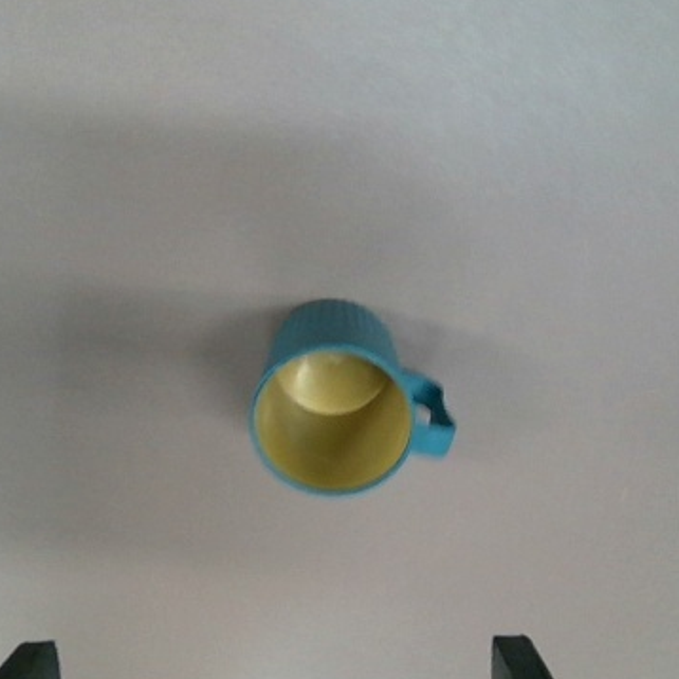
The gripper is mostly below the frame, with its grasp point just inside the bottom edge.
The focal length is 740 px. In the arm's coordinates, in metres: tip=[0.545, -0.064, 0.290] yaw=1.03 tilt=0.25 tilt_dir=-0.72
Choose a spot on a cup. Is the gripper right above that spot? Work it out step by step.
Cup: at (340, 414)
Spot straight below the gripper: (318, 347)
Offset right in the image ~ 0.009 m
Offset up in the image ~ -0.064 m
Image right, in the arm's axes = (cos(yaw), sin(yaw)) = (cos(1.03), sin(1.03)) = (0.515, 0.857)
Image up, in the arm's axes = (-sin(yaw), cos(yaw)) = (-0.857, 0.515)
Move = offset right * image right + offset up * image up = 0.009 * (0.515, 0.857) + (-0.064) * (-0.857, 0.515) = (0.059, -0.025) m
New position = tip + move = (0.545, -0.064) + (0.059, -0.025) = (0.604, -0.089) m
Distance to move = sqrt(0.059**2 + (-0.025)**2) = 0.064 m
Lined up (within 0.02 m)? 0.064 >= 0.02, so no
